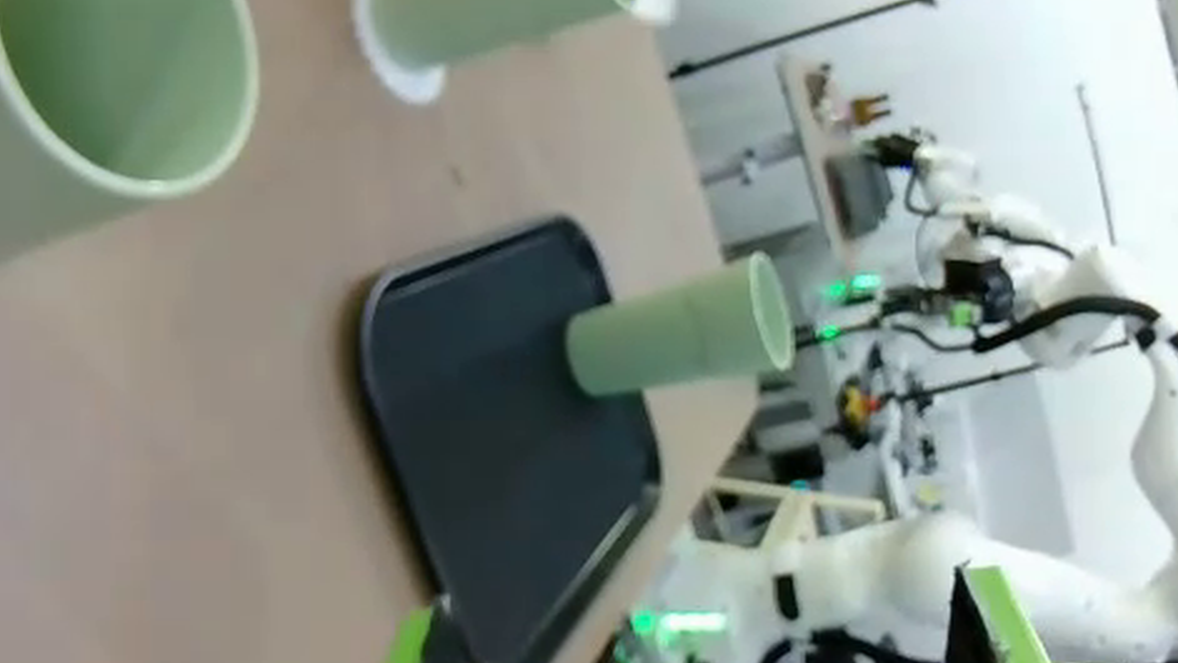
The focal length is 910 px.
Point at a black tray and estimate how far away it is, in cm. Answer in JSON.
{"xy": [526, 479], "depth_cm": 60.5}
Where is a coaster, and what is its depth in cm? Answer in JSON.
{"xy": [416, 83], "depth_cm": 59.6}
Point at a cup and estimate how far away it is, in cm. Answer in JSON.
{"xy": [76, 86], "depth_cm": 23.6}
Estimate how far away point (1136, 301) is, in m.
0.97
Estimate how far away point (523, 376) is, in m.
0.63
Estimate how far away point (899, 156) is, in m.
2.36
